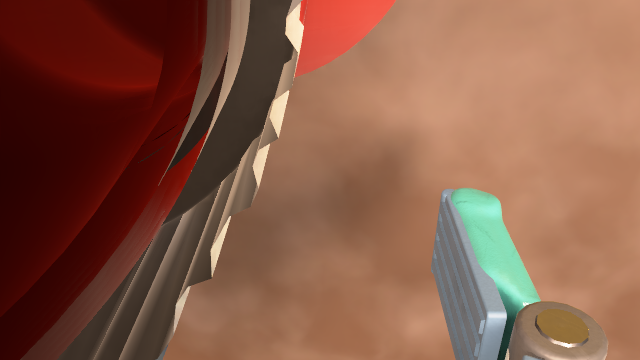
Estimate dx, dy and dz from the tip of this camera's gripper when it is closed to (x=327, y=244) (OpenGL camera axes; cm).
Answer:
(0.4, -0.7, -8.3)

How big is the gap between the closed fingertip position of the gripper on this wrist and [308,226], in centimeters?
7.9

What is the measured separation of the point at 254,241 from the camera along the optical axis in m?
0.219

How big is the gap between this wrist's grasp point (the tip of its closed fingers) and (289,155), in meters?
0.070

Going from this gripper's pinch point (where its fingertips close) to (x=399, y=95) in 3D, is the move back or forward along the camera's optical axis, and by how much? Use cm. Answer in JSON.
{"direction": "forward", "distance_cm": 5.2}

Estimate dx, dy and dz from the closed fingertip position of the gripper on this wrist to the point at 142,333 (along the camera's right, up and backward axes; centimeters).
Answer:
(-0.5, 1.2, 11.6)

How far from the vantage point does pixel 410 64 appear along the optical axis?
0.599 ft

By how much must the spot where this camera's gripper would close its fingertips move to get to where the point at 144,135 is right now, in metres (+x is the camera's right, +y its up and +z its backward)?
(-0.005, 0.019, 0.115)

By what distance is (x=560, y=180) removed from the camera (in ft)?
0.660

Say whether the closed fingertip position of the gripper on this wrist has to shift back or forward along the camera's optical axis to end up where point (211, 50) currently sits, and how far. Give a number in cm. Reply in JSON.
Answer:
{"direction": "back", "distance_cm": 11.5}

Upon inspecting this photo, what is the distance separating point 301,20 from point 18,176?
0.016 metres

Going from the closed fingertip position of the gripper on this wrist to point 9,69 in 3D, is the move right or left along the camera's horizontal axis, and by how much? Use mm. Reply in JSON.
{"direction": "left", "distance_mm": 19}

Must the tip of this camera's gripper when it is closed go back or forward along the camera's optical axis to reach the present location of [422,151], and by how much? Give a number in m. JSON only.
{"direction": "forward", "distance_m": 0.062}

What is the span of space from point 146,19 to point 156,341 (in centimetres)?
8.7

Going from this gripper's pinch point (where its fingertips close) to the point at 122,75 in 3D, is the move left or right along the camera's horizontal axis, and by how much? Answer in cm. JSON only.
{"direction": "left", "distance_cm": 1.7}

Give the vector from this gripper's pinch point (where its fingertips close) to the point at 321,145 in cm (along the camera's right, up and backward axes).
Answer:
(0.2, 2.9, -6.2)

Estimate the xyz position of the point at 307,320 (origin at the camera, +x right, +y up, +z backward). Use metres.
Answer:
(-0.005, -0.058, -0.238)

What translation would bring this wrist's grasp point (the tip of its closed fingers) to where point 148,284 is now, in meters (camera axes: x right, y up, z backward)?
(-0.006, 0.013, 0.112)

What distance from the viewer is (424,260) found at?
22.0cm
